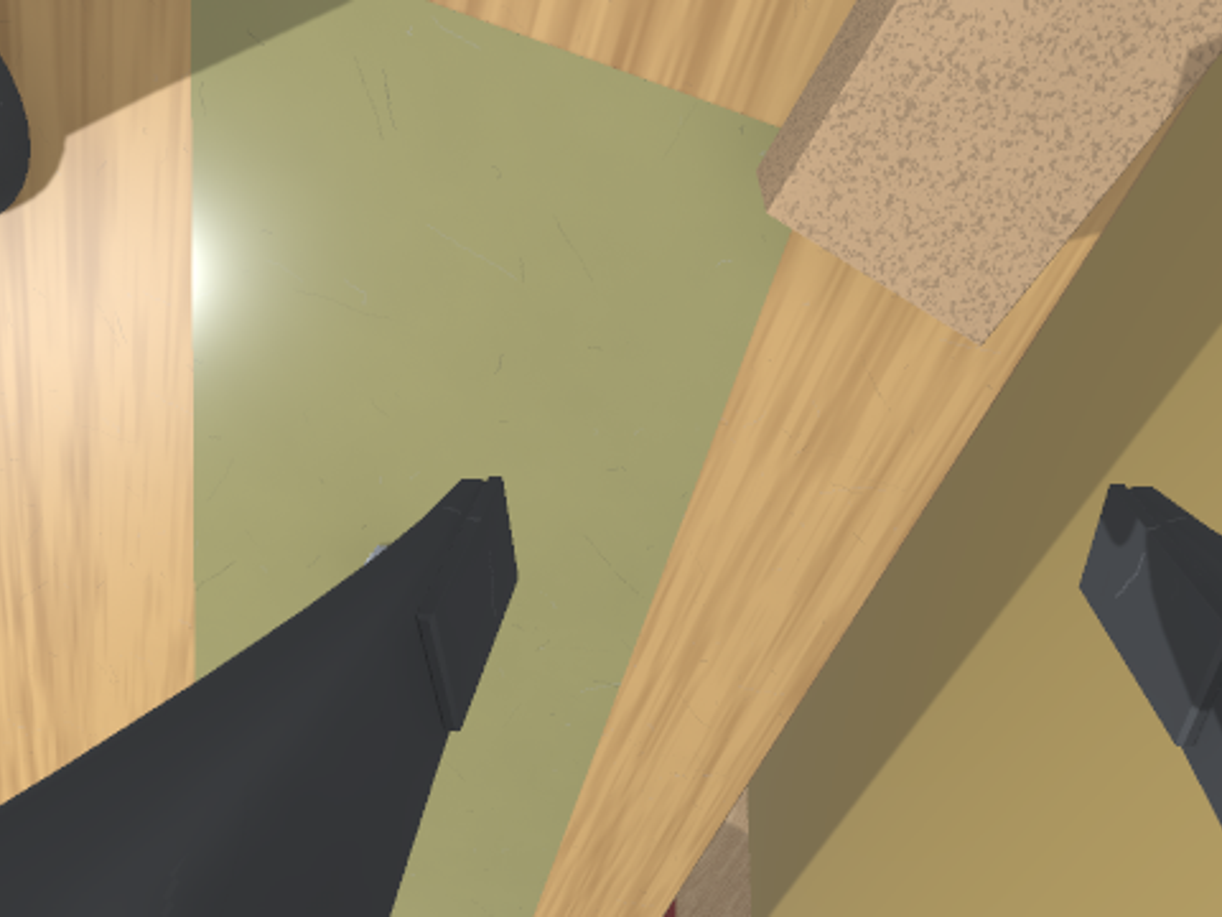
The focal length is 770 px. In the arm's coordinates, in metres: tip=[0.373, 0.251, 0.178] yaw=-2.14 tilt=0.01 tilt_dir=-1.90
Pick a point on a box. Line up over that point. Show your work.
Box: at (981, 136)
Where the gripper would land: (749, 220)
Gap right in the picture ≈ 0.055 m
Gap up in the picture ≈ 0.035 m
Picture right, in the arm's axes = (cos(yaw), sin(yaw)) = (cos(-2.14), sin(-2.14)) = (-0.539, -0.842)
Picture up, in the arm's axes = (-sin(yaw), cos(yaw)) = (0.842, -0.539)
Move = gap right × picture right + gap up × picture up = 0.055 × (-0.539, -0.842) + 0.035 × (0.842, -0.539) = (0.000, -0.065) m
Target = tip + move = (0.373, 0.251) + (0.000, -0.065) = (0.373, 0.186) m
Distance to move = √(0.000² + (-0.065)²) = 0.065 m
Lined up before moving (within 0.02 m)? 0.065 ≥ 0.02, so no
